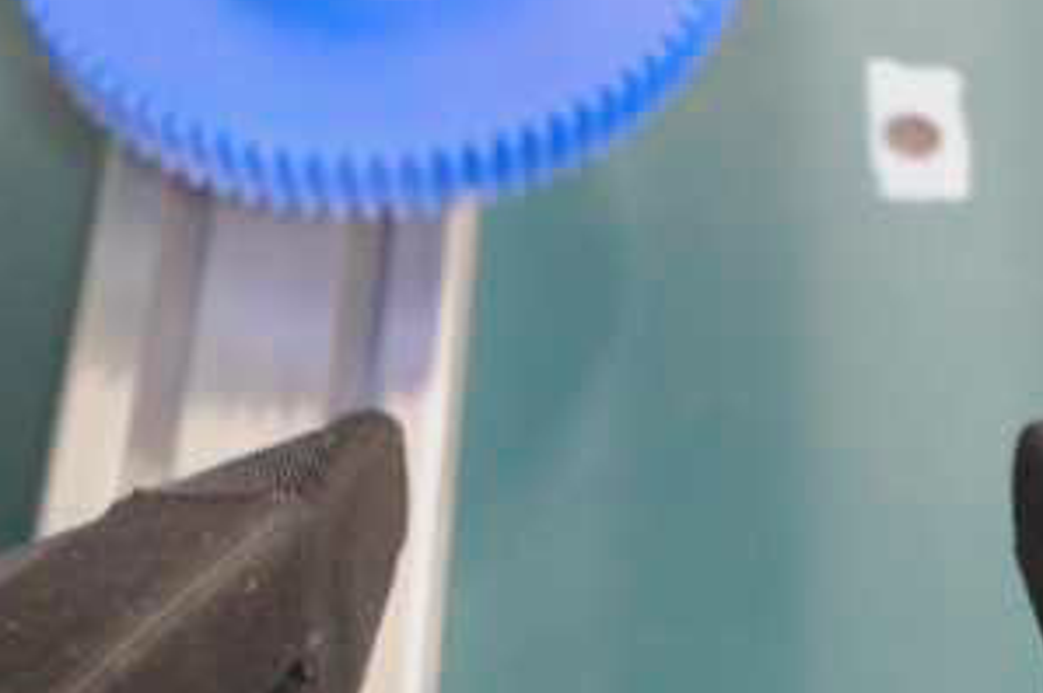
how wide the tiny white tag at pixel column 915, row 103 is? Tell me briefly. Just about 19 mm.
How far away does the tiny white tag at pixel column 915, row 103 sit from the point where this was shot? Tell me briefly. Looks like 432 mm.
